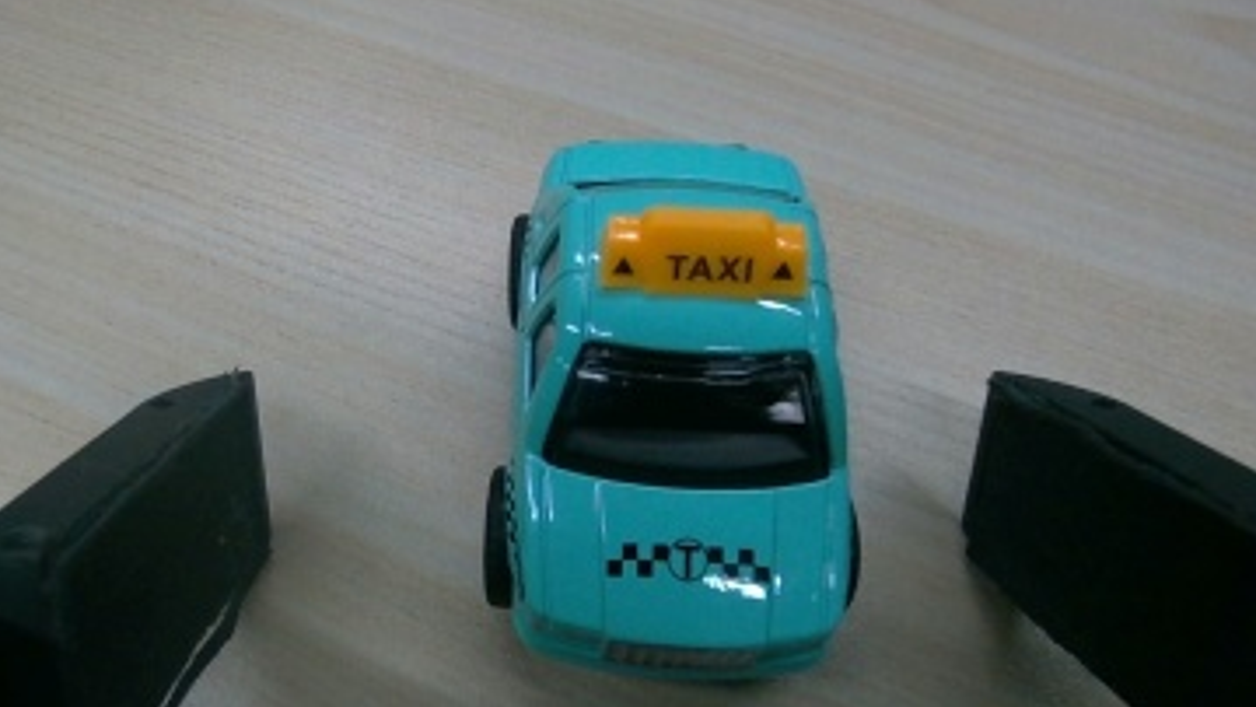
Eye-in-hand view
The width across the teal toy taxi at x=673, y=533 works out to 33 millimetres.
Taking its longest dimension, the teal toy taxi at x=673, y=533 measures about 61 millimetres.
